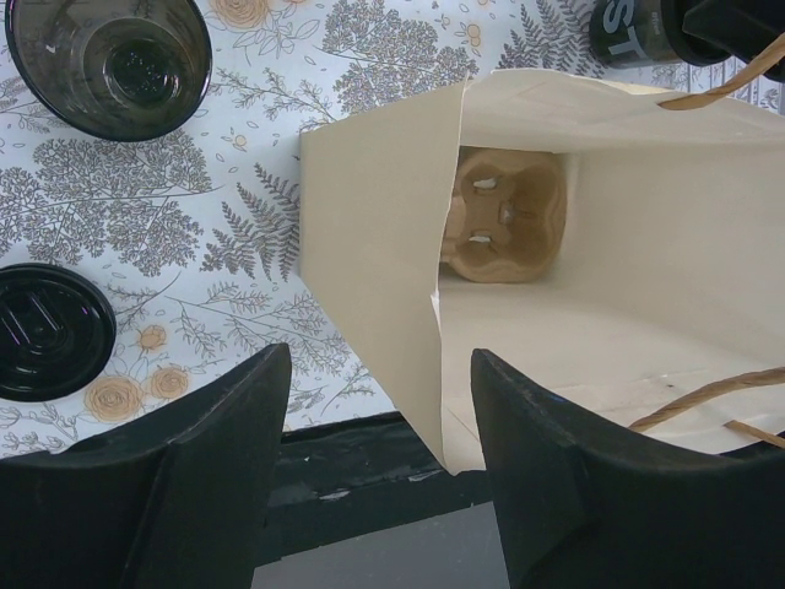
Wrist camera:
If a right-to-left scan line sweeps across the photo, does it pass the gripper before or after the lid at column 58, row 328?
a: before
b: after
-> a
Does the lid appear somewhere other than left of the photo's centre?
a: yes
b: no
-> b
